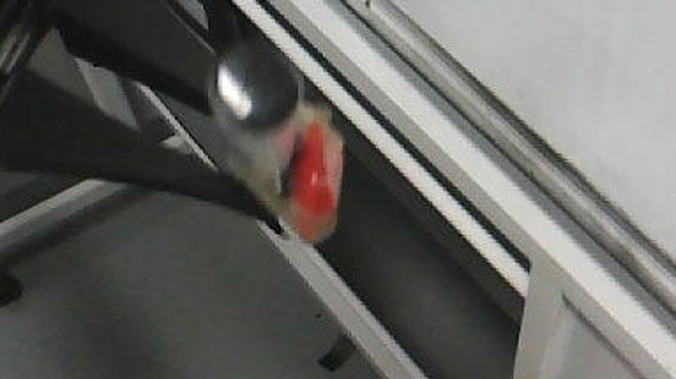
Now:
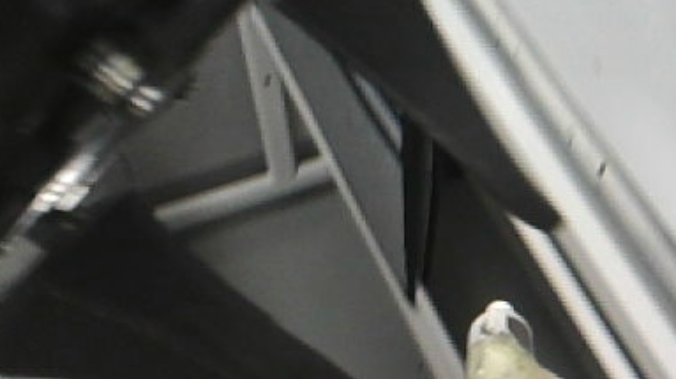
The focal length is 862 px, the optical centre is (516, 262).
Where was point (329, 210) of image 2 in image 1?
hidden
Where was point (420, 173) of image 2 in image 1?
hidden
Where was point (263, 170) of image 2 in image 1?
hidden
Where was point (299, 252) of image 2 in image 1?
[170, 226]
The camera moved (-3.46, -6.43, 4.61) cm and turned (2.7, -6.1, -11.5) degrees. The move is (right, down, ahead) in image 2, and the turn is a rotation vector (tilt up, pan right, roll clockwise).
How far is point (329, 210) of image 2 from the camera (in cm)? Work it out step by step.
In image 1: hidden, so can't triangulate
Estimated depth ≈ 132.1 cm
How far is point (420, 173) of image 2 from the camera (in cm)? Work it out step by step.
In image 1: hidden, so can't triangulate
Estimated depth ≈ 59.8 cm
